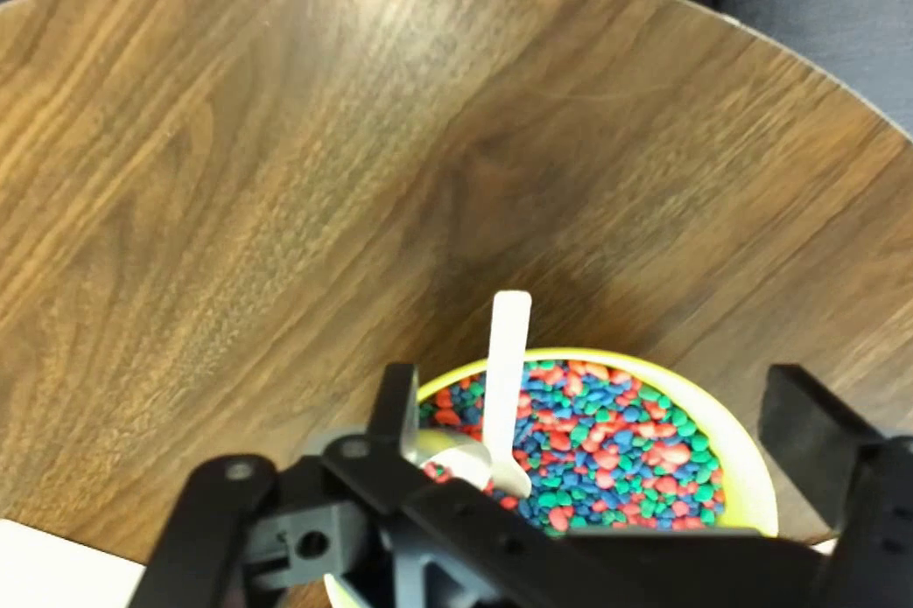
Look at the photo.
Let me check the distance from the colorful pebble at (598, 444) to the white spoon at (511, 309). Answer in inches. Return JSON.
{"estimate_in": 3.9}
